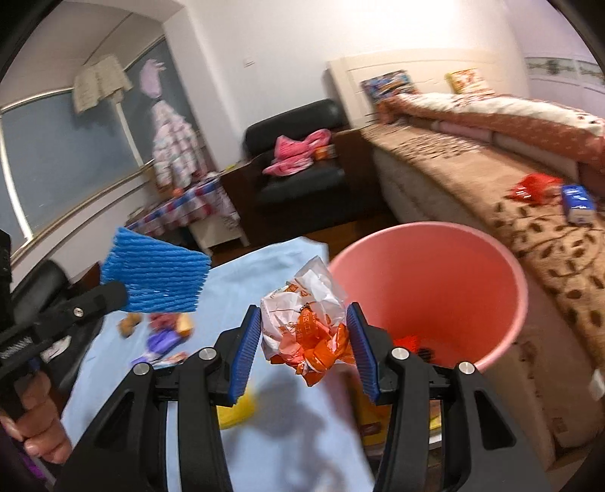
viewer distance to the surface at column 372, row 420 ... 29 centimetres
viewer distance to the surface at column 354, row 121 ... 160 centimetres
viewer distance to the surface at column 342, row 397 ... 20 centimetres
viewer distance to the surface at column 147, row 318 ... 38 centimetres
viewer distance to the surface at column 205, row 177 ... 160 centimetres
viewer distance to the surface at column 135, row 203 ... 197 centimetres
